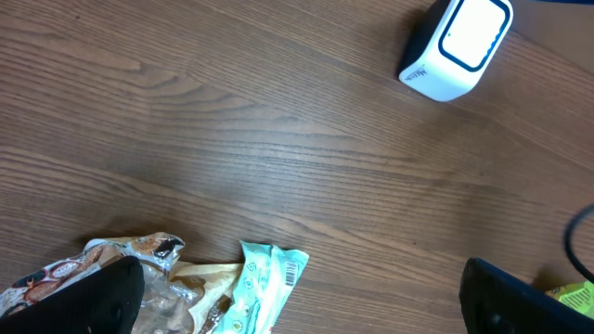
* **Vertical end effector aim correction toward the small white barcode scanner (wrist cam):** up
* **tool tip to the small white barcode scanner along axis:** 32.9 cm
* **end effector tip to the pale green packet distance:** 24.4 cm
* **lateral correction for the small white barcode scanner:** right by 19.5 cm
